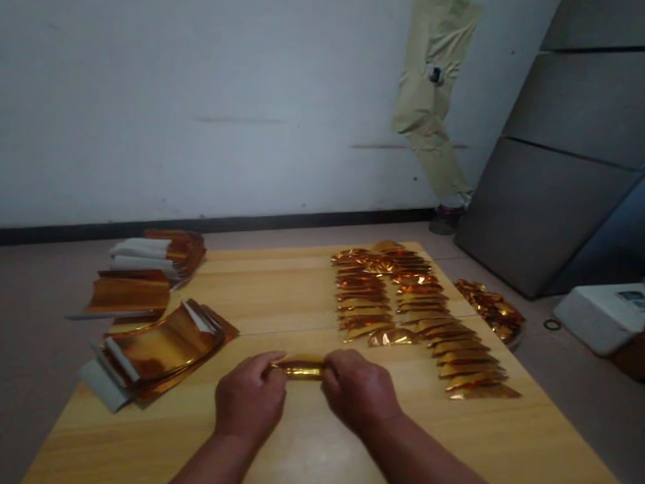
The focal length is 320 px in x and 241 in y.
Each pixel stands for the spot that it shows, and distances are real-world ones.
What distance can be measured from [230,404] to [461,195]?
75.15 inches

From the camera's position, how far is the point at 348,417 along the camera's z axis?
0.353 m

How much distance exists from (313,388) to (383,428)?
113 mm

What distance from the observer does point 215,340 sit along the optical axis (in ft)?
1.521

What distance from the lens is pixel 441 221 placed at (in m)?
1.867

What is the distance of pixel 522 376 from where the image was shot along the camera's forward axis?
423mm

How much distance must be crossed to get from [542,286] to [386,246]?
0.912 metres

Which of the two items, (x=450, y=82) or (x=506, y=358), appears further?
(x=450, y=82)

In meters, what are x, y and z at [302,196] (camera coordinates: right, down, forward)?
(-0.101, -0.315, 1.688)

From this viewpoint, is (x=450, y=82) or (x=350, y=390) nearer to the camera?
(x=350, y=390)

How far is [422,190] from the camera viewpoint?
1821 mm

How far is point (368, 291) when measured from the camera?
0.582m

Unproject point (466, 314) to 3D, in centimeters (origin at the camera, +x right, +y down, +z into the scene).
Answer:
(25.0, 16.8, 53.9)

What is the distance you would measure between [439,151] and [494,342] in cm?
149.0

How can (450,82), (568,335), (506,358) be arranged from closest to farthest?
(506,358) < (568,335) < (450,82)

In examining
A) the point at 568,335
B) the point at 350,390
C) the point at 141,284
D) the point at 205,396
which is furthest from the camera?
the point at 568,335

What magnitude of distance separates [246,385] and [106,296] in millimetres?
380

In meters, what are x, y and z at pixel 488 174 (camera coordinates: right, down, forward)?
(0.723, -0.391, 1.382)

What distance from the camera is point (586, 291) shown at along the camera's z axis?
3.633ft

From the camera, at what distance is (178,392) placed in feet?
1.354

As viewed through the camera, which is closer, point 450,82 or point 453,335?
point 453,335

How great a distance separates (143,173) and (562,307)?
76.94 inches

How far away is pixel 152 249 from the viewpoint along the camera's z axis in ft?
1.859
